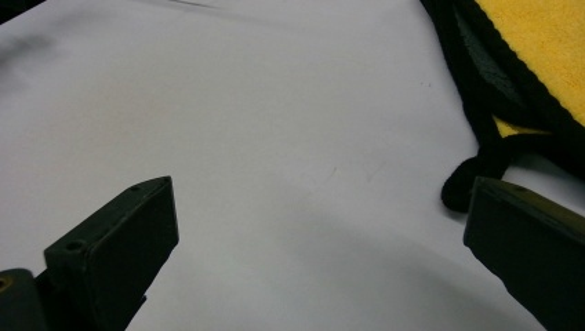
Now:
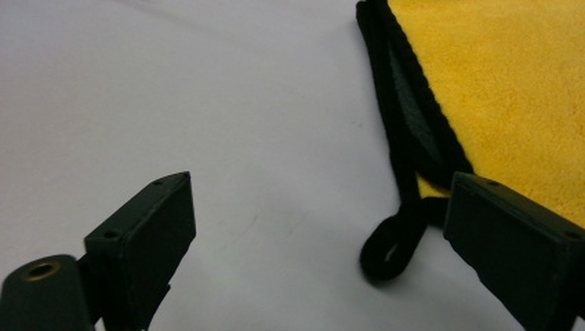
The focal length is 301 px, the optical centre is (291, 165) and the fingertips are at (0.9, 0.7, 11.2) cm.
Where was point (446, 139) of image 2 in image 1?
[525, 81]
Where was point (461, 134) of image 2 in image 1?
[543, 75]
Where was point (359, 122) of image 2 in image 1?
[428, 82]
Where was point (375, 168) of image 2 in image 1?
[449, 119]
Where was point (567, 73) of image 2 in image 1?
out of view
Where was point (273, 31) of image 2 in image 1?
[336, 17]
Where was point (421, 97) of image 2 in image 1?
[494, 48]
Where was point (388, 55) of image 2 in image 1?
[454, 17]
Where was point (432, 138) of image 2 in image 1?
[509, 83]
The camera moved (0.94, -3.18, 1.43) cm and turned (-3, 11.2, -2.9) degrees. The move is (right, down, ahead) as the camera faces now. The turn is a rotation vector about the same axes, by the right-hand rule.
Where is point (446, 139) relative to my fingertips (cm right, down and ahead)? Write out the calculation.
In image 1: (525, 81)
Lens distortion: small
Without the rotation = (525, 81) rotated by (3, -11.2, 2.9) degrees = (448, 84)
Shift in y = 84 - 139 = -55 px
Pixels from centre = 84 - 165 = -81 px
Depth = (focal length · move down - pixels from centre · move ahead) / shift = (301 · (-3.18) - (-81) · 1.43) / (-55) = (-957.18 - (-115.83)) / (-55) = -841.35 / (-55) = 15.3 cm
Right of the camera = (x - centre x) · depth / focal length = (446 - 291) · 15.3 / 301 = 7.9 cm
Down from the camera = (y - centre y) · depth / focal length = (139 - 165) · 15.3 / 301 = -1.3 cm
Offset = (right, down, depth) - fingertips = (7.9, -1.3, 15.3) - (0.9, 0.7, 11.2) = (7.0, -2.0, 4.1) cm
Would the fingertips close on that exact spot? no
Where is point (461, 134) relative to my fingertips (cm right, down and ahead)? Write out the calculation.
In image 1: (543, 75)
Lens distortion: small
Without the rotation = (543, 75) rotated by (3, -11.2, 2.9) degrees = (463, 80)
Shift in y = 80 - 134 = -54 px
Pixels from centre = 80 - 165 = -85 px
Depth = (focal length · move down - pixels from centre · move ahead) / shift = (301 · (-3.18) - (-85) · 1.43) / (-54) = (-957.18 - (-121.55)) / (-54) = -835.63 / (-54) = 15.5 cm
Right of the camera = (x - centre x) · depth / focal length = (461 - 291) · 15.5 / 301 = 8.8 cm
Down from the camera = (y - centre y) · depth / focal length = (134 - 165) · 15.5 / 301 = -1.6 cm
Offset = (right, down, depth) - fingertips = (8.8, -1.6, 15.5) - (0.9, 0.7, 11.2) = (7.9, -2.3, 4.3) cm
Would the fingertips close on that exact spot? no
